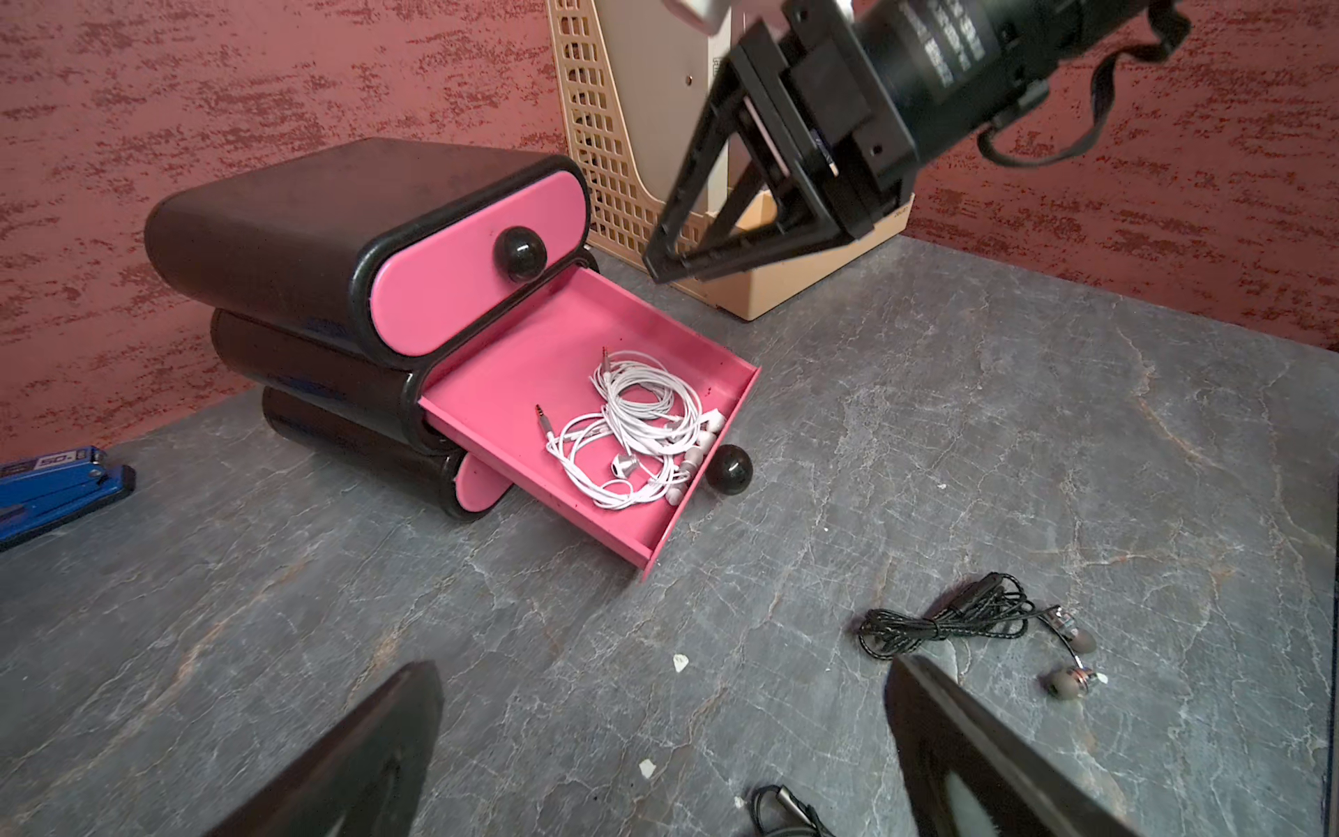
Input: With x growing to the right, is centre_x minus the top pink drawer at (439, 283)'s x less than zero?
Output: No
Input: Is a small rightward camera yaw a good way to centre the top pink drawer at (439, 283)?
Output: No
